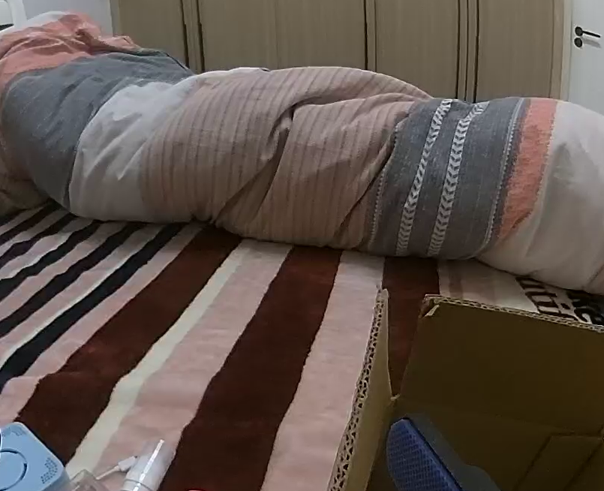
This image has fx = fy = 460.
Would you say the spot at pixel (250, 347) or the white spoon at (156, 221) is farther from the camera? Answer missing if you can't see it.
missing
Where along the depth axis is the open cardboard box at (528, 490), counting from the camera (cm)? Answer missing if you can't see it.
22.7 cm
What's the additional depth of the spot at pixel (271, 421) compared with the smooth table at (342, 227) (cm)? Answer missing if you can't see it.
missing
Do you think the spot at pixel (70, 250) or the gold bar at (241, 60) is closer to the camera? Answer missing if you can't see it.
missing
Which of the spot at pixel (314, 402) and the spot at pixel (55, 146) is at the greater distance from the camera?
the spot at pixel (55, 146)
